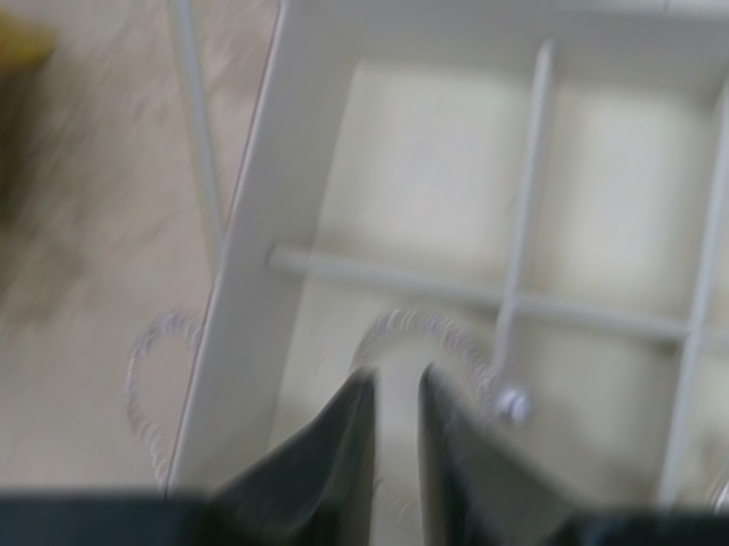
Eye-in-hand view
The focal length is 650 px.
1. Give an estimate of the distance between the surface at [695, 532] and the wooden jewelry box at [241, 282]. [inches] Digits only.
7.3
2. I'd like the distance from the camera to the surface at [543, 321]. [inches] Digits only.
8.8
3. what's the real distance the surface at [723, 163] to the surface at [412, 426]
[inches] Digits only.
5.2
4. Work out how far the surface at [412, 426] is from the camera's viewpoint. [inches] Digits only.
9.2
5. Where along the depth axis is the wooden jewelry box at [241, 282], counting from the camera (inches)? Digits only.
8.2
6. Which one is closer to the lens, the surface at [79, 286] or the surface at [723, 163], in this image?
surface at [723, 163]
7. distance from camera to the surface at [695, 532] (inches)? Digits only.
1.2
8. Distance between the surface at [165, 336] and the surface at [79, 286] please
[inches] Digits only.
2.0
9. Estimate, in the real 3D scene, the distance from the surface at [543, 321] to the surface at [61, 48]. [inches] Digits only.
10.0
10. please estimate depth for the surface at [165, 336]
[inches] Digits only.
10.9
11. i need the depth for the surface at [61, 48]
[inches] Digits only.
12.4
